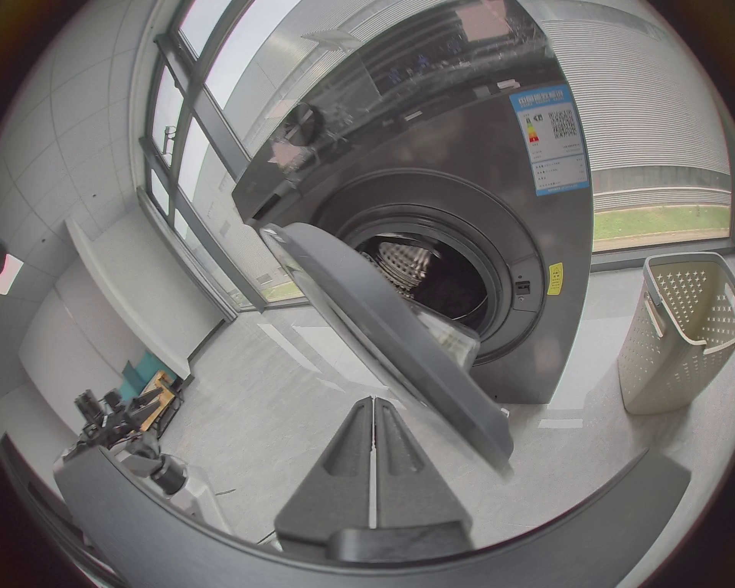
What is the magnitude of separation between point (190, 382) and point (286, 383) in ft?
7.237

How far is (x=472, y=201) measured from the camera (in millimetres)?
206

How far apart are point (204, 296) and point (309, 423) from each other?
3467mm

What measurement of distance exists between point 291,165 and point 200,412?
86.65 inches

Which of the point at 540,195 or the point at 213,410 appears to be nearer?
the point at 540,195

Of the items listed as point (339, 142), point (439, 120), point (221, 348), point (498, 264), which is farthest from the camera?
point (221, 348)

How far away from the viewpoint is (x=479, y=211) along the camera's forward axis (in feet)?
0.691

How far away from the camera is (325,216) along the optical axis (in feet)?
1.030

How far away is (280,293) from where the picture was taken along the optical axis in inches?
83.60

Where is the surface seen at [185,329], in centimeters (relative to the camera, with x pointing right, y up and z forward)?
(-314.1, -62.4, 269.3)

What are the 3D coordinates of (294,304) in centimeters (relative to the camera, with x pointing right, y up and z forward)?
(-75.8, -11.1, 200.7)

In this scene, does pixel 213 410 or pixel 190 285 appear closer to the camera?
pixel 213 410

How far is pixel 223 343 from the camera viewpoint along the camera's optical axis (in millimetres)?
2452

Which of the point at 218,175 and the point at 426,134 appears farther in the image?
the point at 218,175

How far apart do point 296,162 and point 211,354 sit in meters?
3.217

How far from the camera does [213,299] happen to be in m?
2.850

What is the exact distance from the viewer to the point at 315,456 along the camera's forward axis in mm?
641

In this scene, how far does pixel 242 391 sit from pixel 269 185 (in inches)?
61.28

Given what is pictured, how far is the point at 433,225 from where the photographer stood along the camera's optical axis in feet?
0.821

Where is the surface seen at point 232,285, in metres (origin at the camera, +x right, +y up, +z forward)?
(-1.955, 0.124, 2.582)

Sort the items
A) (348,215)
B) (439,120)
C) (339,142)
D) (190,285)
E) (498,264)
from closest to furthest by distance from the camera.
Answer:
(439,120) < (339,142) < (498,264) < (348,215) < (190,285)

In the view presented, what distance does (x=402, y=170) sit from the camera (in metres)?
0.214

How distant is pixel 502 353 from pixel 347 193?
0.410m
